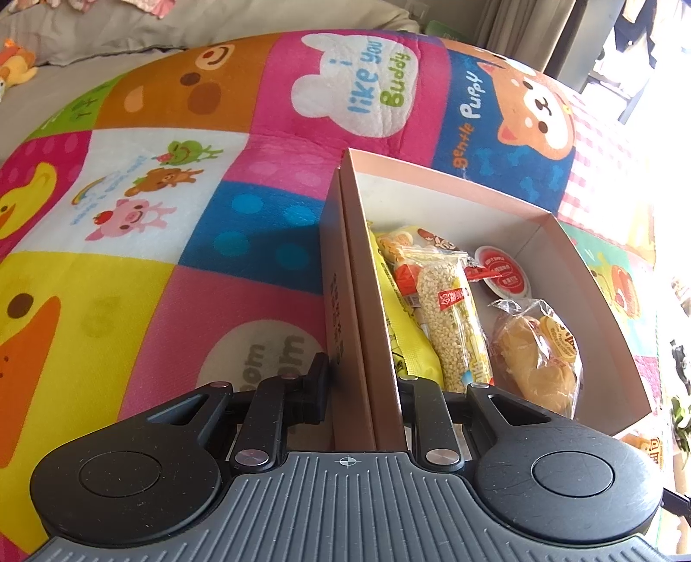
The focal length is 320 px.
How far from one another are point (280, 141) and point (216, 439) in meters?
0.299

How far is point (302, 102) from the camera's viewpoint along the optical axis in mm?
293

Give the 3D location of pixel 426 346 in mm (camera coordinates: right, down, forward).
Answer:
(38, 30, 158)

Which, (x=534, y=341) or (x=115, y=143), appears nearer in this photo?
(x=534, y=341)

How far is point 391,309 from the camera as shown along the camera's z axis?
0.167 m

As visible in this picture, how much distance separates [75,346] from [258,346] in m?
0.108

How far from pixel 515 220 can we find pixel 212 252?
0.238 metres

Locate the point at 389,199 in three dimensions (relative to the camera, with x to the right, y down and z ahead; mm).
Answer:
(28, -61, 222)

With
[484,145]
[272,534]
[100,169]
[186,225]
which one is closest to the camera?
[272,534]

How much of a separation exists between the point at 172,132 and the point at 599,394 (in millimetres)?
442

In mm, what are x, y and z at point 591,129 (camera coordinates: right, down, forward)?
(353, -230, 332)

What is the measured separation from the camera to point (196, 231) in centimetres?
20.1

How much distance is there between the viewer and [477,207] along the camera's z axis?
0.237 m

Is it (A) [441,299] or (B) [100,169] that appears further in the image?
(B) [100,169]

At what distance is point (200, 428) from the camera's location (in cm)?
6.6

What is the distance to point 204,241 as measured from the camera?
197 millimetres

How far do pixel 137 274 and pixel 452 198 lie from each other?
22.3cm

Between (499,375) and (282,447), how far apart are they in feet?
0.481

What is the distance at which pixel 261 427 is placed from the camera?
6.9cm

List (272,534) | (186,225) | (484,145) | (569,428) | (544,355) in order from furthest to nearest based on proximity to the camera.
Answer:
(484,145) > (186,225) > (544,355) > (569,428) > (272,534)

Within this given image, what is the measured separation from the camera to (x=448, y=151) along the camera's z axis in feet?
1.078

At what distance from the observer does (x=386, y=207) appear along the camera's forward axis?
0.226m

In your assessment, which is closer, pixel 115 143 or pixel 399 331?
pixel 399 331
